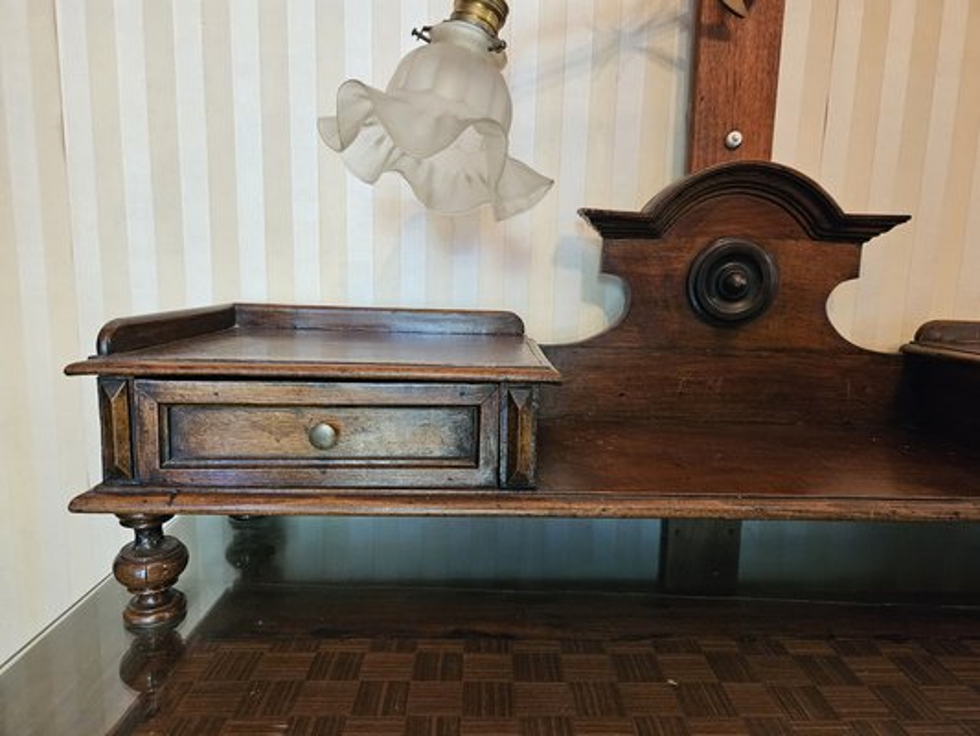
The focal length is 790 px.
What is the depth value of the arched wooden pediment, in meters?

0.732 metres

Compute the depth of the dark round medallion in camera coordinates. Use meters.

0.739 metres

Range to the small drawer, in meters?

0.536 metres

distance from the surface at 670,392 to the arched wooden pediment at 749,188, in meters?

0.203 metres

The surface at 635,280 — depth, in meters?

0.749 metres

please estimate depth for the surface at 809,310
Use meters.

0.758 metres

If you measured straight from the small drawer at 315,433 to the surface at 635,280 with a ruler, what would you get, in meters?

0.357 metres

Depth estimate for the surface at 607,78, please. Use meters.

0.788 metres

